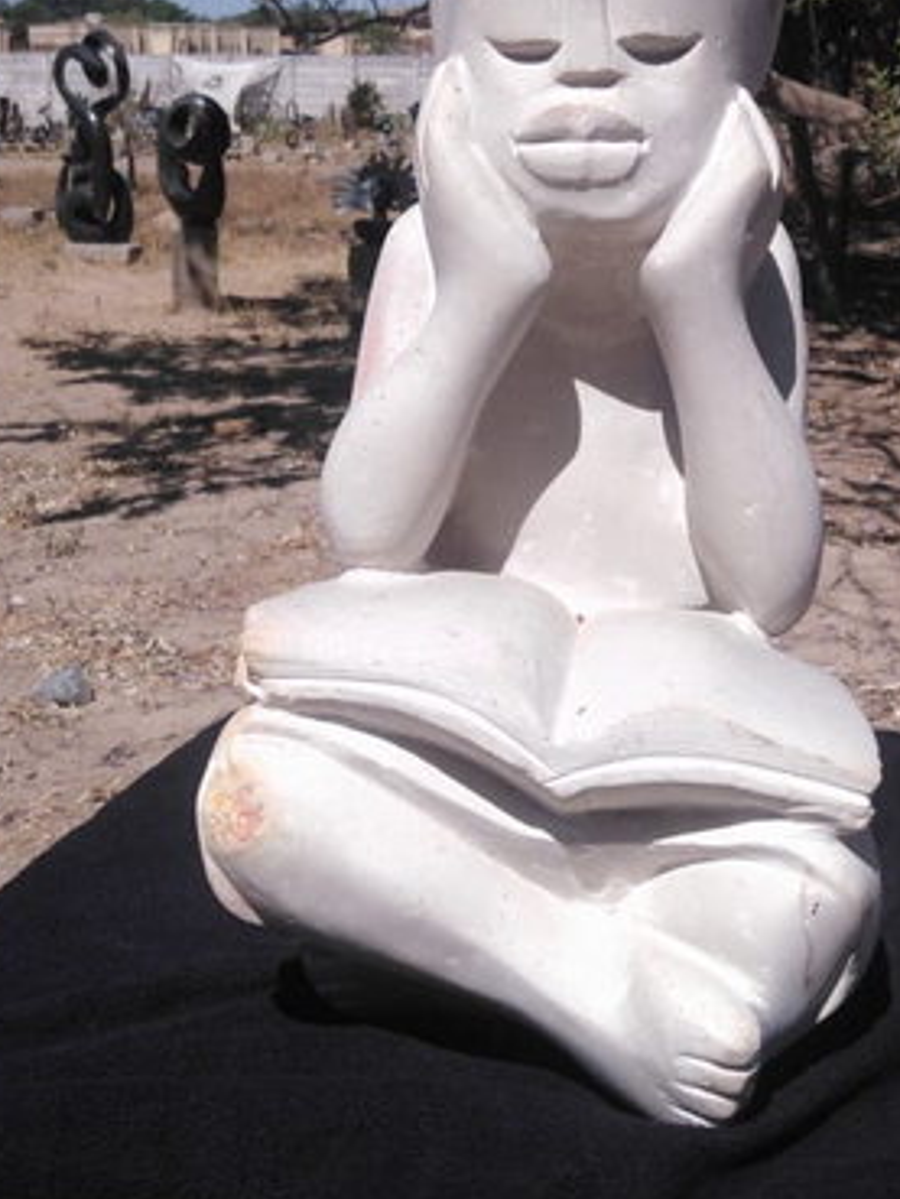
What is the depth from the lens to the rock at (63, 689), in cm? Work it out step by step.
Opposite edges: (34, 691), (93, 691)
Actual span across the line of sight ~ 15.4 cm
Span in the image = 93 - 34 = 59 px
Focal length ~ 1670 px
Distance = focal length * actual span / span in the image = 1670 * 15.4 / 59 = 435.9 cm
